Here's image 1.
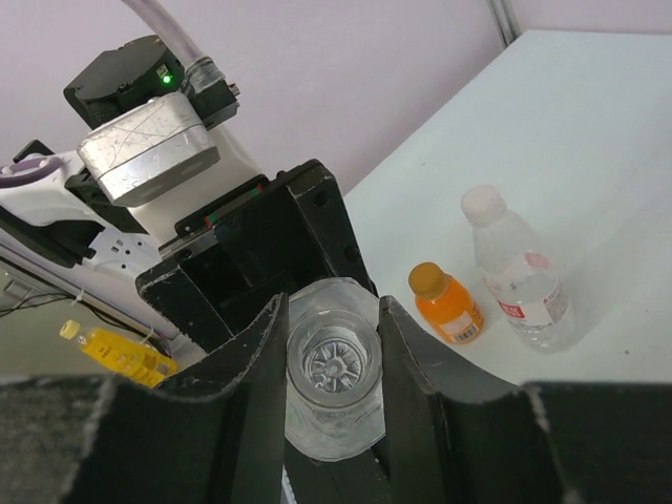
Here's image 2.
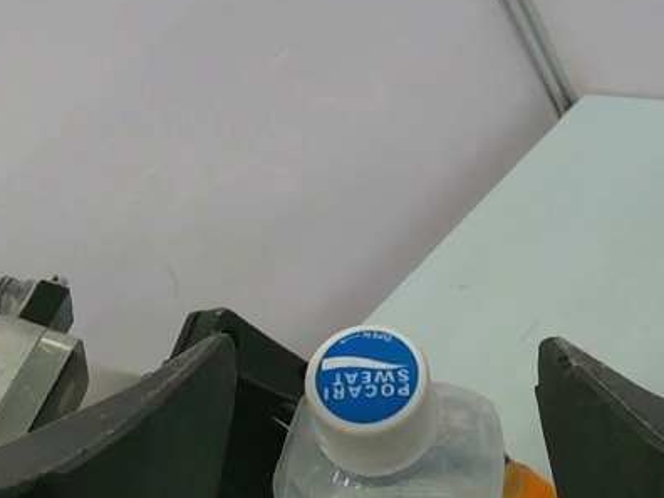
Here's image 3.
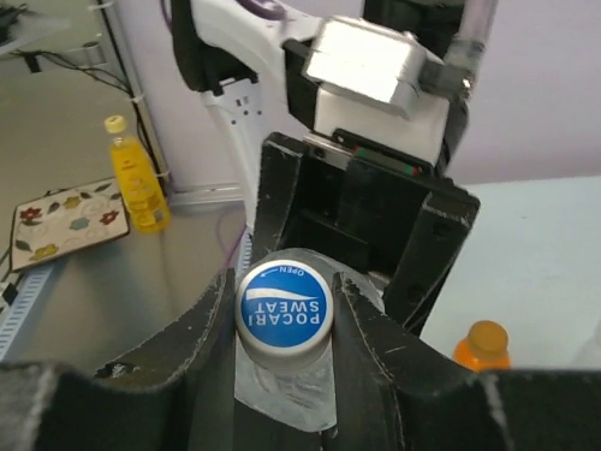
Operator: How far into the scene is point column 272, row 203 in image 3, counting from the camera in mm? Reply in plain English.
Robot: I'd estimate 241 millimetres.
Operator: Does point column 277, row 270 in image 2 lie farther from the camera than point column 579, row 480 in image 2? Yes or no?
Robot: yes
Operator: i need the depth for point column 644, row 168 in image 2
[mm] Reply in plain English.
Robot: The depth is 787 millimetres.
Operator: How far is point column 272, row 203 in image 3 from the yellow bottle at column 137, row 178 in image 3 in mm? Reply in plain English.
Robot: roughly 621 millimetres
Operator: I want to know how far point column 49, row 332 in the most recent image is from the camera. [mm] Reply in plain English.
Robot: Somewhere near 717 millimetres.
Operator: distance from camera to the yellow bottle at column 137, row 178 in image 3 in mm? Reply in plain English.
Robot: Roughly 799 millimetres from the viewpoint.
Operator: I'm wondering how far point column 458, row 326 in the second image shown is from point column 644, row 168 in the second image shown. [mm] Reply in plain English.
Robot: 304 millimetres
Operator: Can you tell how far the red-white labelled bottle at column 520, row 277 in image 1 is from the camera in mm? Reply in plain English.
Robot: The camera is 370 millimetres from the red-white labelled bottle at column 520, row 277 in image 1.
